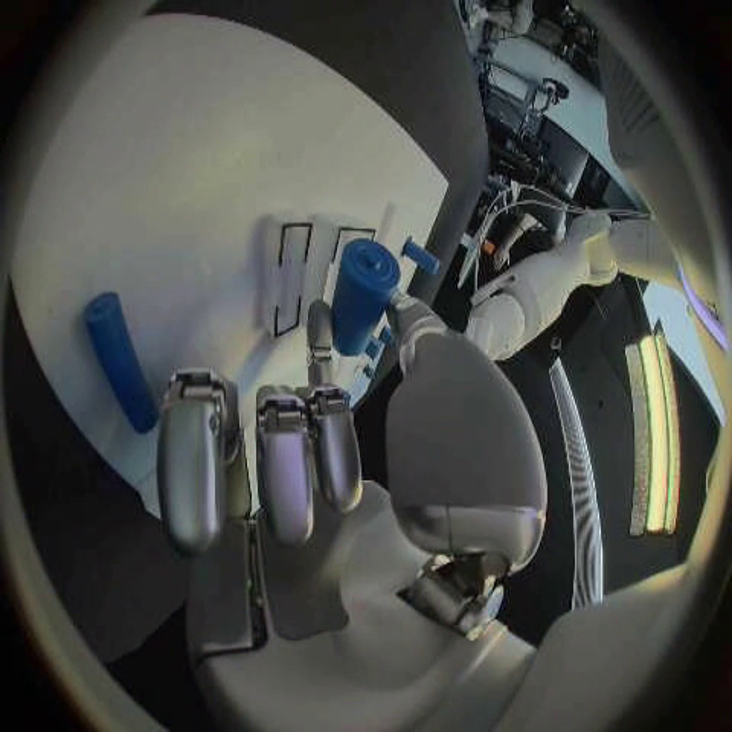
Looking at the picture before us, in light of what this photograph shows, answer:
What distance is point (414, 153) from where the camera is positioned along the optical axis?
0.147 meters

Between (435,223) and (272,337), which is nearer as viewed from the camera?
(272,337)

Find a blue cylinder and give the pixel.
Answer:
[363,288]

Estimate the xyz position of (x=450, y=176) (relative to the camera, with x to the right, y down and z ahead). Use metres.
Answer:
(0.132, -0.223, 0.238)

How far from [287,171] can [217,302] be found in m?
0.062

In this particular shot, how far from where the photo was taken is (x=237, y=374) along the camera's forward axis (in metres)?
0.119

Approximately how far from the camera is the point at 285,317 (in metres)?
0.117

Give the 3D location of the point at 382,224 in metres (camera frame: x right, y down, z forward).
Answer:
(0.018, -0.101, 0.168)

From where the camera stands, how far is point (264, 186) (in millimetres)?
75

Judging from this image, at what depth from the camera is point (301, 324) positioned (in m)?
0.131

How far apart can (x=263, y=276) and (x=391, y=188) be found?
125mm

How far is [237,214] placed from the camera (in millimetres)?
72

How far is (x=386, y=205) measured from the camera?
0.159 metres

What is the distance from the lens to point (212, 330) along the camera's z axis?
3.54 inches

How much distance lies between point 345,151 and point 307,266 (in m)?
0.062

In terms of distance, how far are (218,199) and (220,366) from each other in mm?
75

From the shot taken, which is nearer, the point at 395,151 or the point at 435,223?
the point at 395,151

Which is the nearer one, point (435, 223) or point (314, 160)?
point (314, 160)
